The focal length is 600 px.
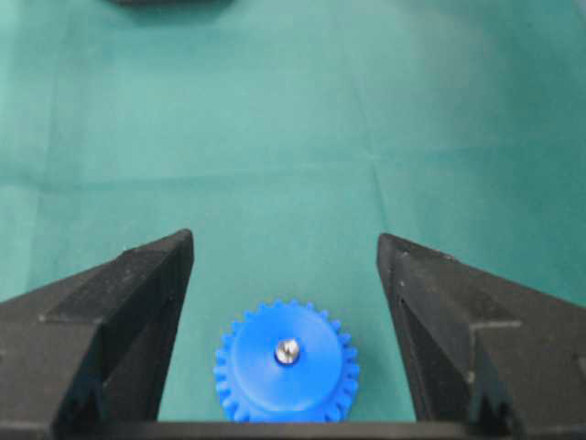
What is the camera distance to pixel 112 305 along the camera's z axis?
4.06 inches

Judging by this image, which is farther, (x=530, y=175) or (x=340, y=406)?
(x=530, y=175)

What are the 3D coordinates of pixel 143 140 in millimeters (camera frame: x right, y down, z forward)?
(-110, -66, 447)

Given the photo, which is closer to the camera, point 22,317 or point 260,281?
point 22,317

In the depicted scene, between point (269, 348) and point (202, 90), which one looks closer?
point (269, 348)

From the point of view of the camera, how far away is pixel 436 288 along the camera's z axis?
11.5 centimetres

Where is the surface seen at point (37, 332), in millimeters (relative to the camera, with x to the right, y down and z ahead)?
(-39, 16, 91)

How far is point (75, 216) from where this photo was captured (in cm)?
40.9

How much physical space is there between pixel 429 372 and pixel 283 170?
319 mm

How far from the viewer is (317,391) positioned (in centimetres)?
30.3

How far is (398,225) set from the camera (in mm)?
410

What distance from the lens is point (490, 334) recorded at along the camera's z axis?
0.09m

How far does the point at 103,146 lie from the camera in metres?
0.44

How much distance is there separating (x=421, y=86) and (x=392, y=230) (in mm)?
142

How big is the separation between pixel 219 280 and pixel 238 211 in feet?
0.18

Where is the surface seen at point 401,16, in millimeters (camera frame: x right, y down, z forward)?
(100, -189, 528)

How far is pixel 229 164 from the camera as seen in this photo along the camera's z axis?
43.6cm

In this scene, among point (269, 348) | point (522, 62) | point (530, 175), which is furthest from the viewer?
point (522, 62)

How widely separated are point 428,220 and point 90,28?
1.081 ft

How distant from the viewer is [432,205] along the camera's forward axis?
0.42 meters

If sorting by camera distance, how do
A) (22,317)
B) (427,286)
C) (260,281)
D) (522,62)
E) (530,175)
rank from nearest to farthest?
(22,317) → (427,286) → (260,281) → (530,175) → (522,62)

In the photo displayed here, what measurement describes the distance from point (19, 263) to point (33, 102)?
14.5 cm

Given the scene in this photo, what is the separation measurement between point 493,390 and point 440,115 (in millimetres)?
405
